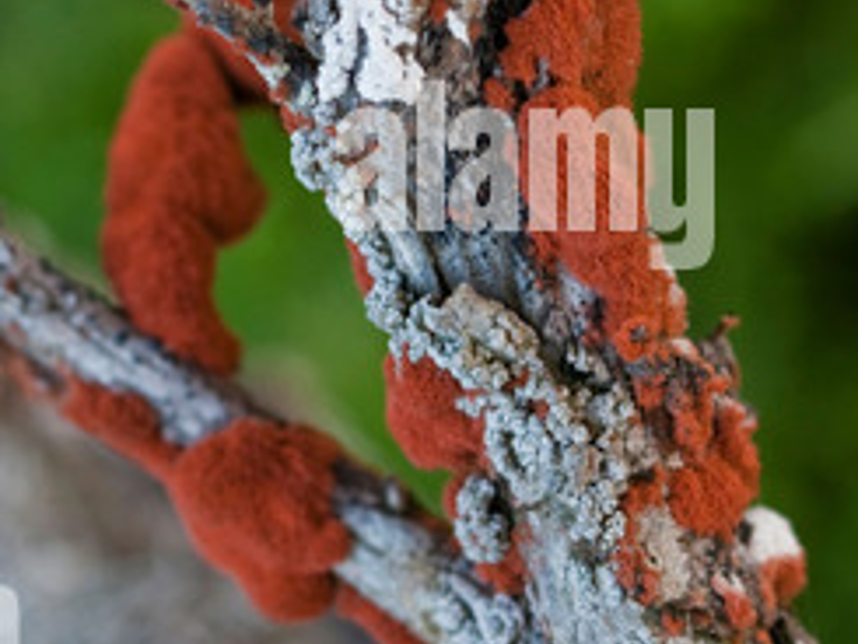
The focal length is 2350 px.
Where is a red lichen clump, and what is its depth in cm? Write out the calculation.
Location: (180, 197)
Edges: (176, 351), (183, 33)
Size in the image = √((183 - 176)² + (351 - 33)²) = 318 px
Actual size ≈ 3.0 cm
Distance from the camera = focal length · actual size / size in the image = 2350 · 3.0 / 318 = 22.2 cm
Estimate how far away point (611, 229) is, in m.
0.189
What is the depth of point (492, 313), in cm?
19.2
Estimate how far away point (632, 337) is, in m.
0.195
